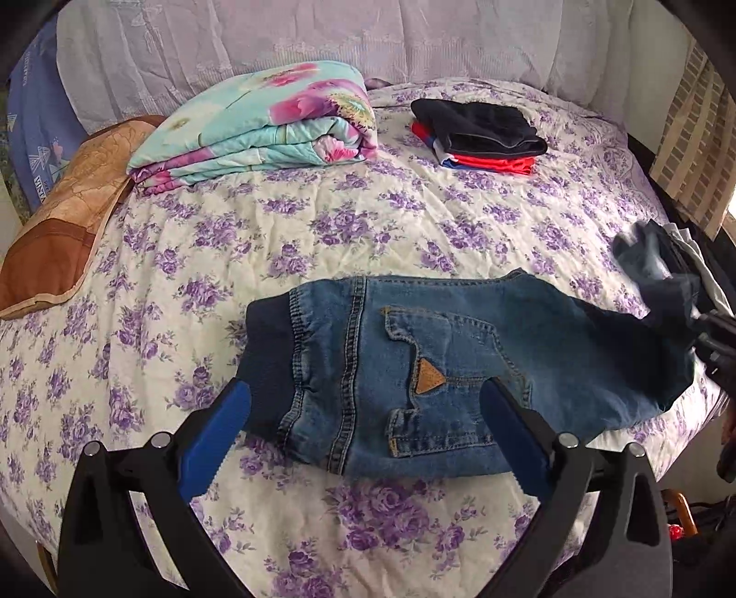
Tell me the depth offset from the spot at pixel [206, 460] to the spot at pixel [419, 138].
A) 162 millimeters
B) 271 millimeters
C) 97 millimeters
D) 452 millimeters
D

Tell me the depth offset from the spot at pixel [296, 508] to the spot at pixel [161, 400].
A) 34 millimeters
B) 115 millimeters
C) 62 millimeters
A

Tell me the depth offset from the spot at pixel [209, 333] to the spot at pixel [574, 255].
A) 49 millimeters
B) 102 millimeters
B

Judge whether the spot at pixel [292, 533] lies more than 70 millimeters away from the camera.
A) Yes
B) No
A

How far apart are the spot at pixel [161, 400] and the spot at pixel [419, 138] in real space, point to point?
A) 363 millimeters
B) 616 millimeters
B

